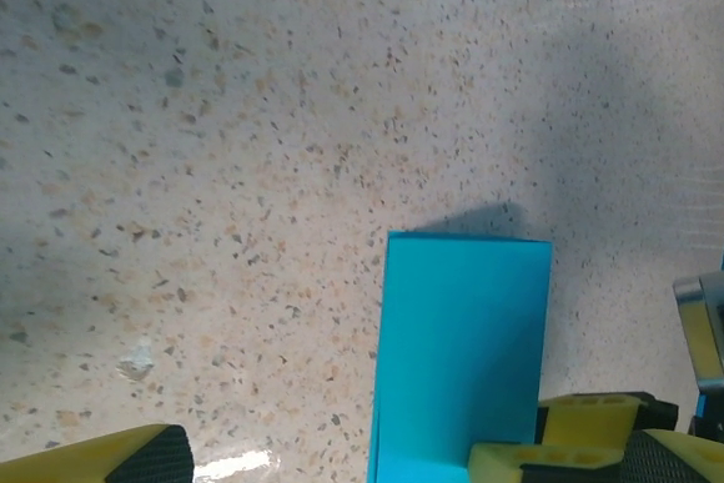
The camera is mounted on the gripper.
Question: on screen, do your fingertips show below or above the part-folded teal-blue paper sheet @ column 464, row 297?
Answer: below

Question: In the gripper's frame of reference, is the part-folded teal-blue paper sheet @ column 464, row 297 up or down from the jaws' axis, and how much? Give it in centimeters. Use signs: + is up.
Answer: -2.5

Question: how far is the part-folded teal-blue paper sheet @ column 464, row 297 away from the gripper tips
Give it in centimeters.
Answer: 10.6

